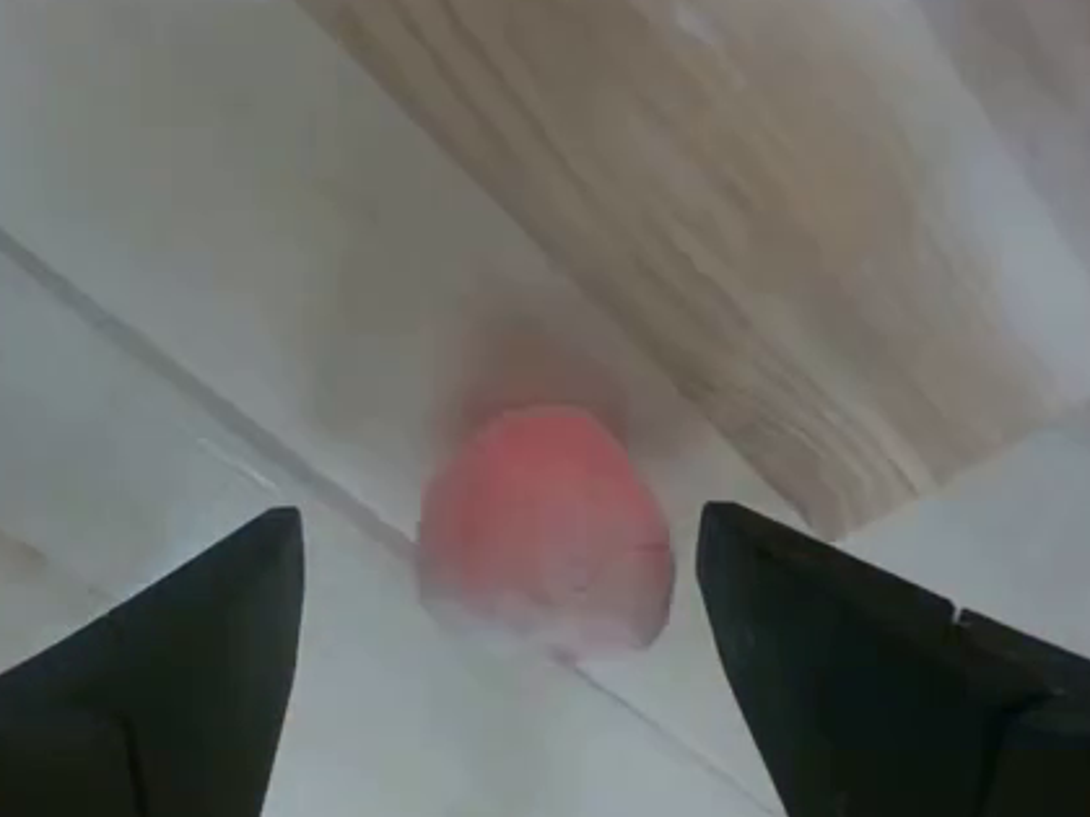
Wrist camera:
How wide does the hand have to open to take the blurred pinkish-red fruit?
Approximately 3.1cm.
